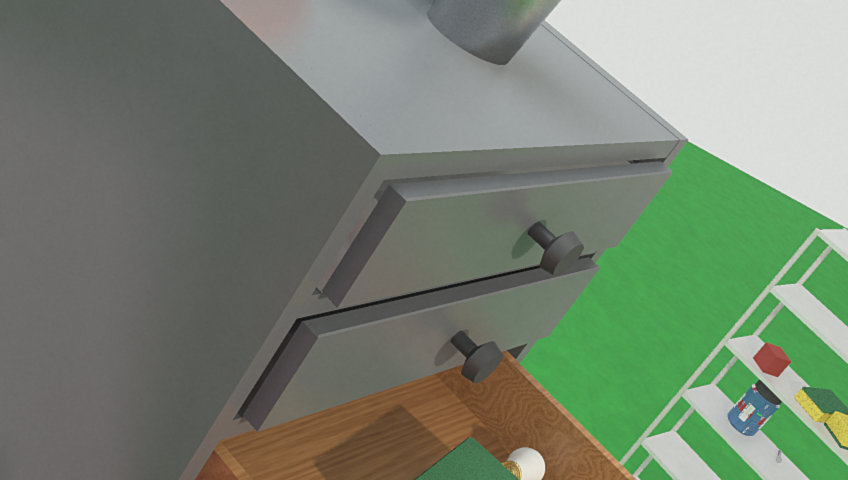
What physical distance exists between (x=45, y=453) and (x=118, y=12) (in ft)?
0.806

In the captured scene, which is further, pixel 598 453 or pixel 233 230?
pixel 598 453

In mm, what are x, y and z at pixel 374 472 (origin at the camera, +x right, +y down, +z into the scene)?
(-32, 149, 772)

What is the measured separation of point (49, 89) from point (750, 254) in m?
4.537

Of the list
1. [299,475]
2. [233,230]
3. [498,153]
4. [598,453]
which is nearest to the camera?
[233,230]

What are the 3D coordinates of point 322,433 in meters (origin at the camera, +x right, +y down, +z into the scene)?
(-0.065, 0.125, 0.775)

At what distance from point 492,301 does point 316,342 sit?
170 mm

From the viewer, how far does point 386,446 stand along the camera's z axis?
80.1 cm

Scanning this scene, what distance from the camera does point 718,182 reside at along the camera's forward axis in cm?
550.9

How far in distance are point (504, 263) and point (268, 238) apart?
17.7 centimetres

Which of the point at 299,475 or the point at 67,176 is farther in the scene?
the point at 299,475

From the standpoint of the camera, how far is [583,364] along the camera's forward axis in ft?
10.875

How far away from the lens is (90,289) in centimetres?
63.0

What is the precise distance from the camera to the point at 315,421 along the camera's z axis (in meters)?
0.781

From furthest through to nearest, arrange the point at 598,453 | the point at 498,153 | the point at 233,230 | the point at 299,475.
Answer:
the point at 598,453 → the point at 299,475 → the point at 498,153 → the point at 233,230

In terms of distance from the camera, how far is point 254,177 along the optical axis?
0.560m

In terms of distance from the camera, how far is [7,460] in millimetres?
681

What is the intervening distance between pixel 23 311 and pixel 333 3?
240mm

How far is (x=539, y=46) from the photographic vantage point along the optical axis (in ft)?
2.631

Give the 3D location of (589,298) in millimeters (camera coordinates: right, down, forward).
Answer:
(508, 180, 3693)

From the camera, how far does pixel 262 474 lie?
71.3cm

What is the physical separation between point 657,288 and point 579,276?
10.897 ft
